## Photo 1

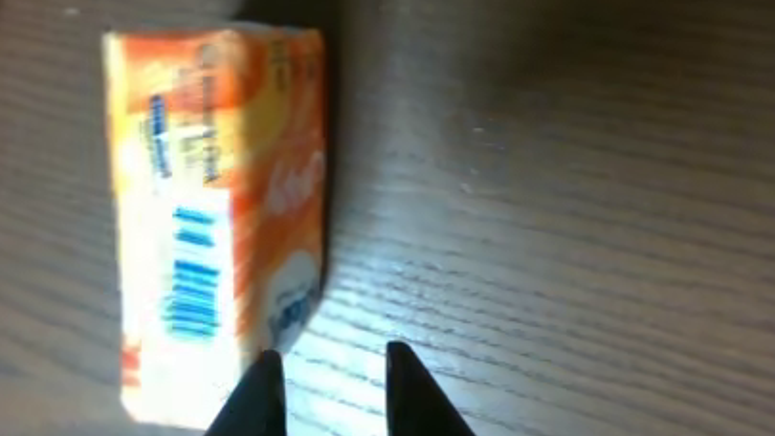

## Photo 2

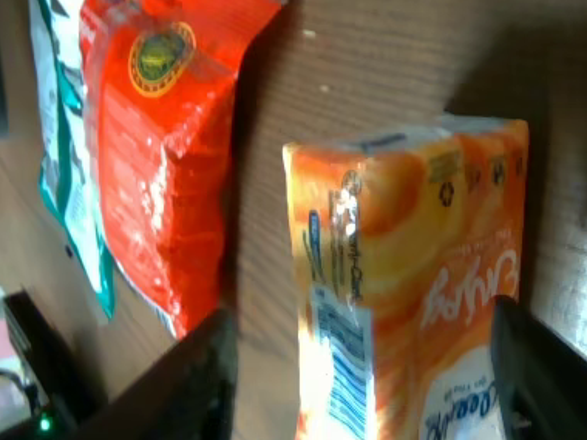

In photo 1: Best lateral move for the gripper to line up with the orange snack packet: left.
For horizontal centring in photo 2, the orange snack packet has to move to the left.
